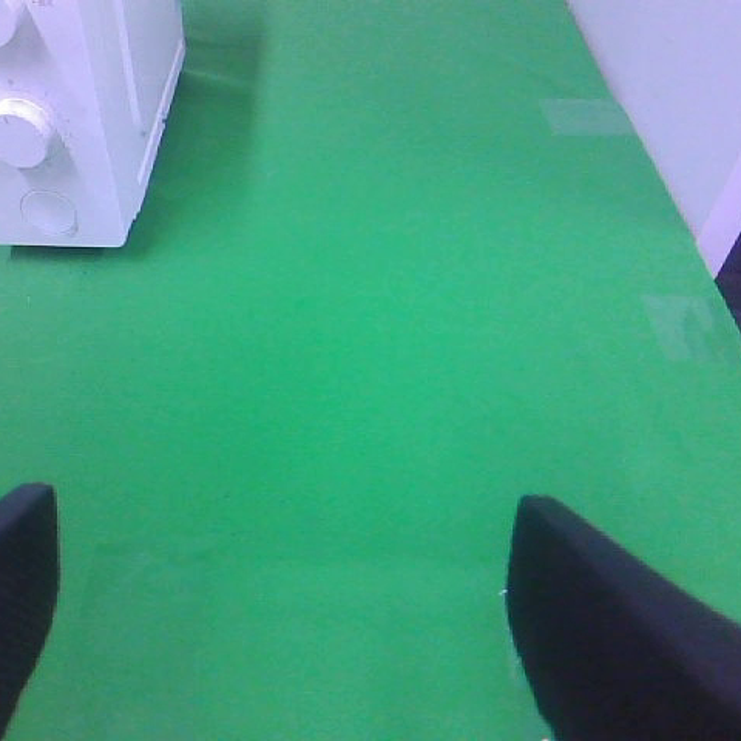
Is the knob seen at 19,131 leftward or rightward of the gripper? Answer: Left.
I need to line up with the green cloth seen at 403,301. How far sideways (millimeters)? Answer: Right: 81 millimeters.
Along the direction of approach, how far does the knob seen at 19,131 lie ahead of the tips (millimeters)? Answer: 354 millimeters.
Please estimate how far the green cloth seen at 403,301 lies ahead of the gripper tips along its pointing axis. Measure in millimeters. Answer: 379 millimeters.
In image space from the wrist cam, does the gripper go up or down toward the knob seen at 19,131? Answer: Up.
